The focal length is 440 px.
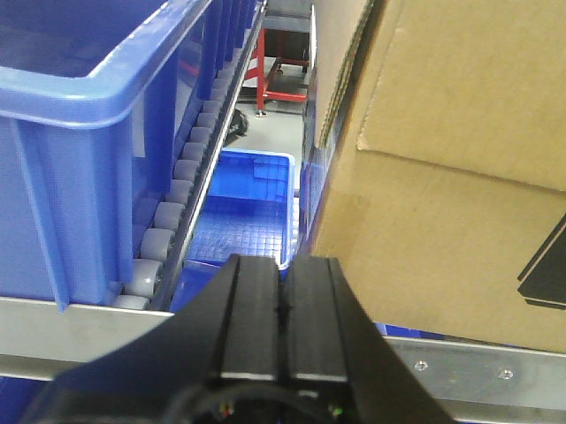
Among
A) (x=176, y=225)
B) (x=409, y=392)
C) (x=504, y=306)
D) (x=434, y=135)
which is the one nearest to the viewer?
(x=409, y=392)

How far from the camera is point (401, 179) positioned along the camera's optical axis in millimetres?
222

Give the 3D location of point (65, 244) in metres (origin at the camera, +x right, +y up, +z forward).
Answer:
(-0.119, -0.031, 0.255)

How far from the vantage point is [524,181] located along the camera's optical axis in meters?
0.21

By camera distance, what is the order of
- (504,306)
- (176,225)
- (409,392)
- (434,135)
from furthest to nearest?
(176,225)
(504,306)
(434,135)
(409,392)

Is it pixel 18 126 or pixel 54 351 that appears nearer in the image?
pixel 18 126

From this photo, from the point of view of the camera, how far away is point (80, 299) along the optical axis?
0.929 feet

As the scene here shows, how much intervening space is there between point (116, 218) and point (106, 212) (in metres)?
0.02

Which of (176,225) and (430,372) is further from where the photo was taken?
(176,225)

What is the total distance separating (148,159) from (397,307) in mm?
205

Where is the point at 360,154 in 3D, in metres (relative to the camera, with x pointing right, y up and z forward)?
(0.043, 0.018, 0.214)

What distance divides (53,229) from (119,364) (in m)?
0.21

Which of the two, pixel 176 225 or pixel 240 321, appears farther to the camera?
pixel 176 225

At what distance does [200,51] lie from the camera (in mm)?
499

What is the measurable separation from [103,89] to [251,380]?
0.567 feet

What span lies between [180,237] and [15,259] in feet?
0.45

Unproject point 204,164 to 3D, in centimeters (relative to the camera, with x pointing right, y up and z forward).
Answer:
(-7.4, 2.9, 48.3)

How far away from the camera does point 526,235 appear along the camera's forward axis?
238mm

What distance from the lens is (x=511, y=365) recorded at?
304 mm

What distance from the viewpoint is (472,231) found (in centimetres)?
23.9

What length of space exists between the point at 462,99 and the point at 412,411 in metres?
0.16

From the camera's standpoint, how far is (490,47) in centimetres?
17.6

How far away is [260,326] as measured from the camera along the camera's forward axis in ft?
0.28
